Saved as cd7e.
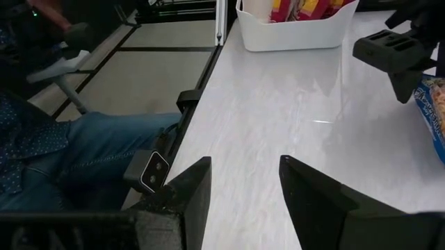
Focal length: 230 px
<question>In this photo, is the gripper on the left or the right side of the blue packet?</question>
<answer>left</answer>
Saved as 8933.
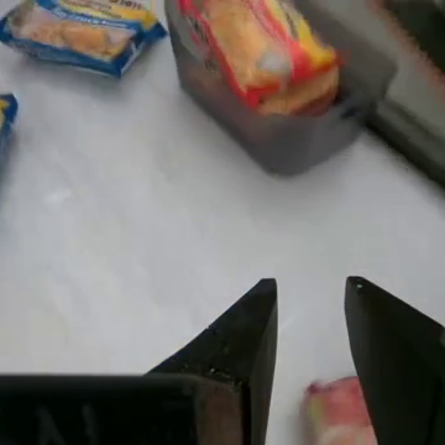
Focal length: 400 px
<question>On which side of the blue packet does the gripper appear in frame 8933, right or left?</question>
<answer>right</answer>
